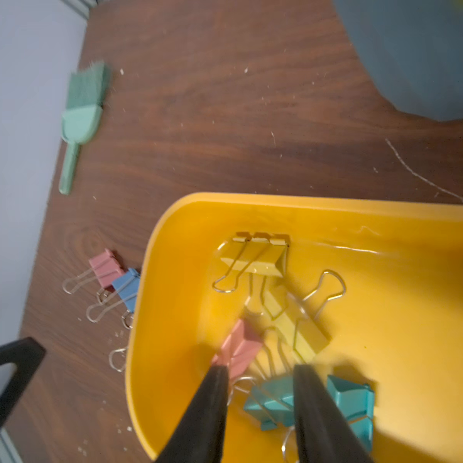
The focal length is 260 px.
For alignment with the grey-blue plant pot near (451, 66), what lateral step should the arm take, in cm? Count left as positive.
-7.9
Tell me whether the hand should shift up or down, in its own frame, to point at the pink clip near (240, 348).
down
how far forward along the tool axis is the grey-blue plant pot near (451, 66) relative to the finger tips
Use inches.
2.3
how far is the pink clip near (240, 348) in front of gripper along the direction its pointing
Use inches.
3.0
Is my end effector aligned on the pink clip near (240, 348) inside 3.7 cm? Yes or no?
no
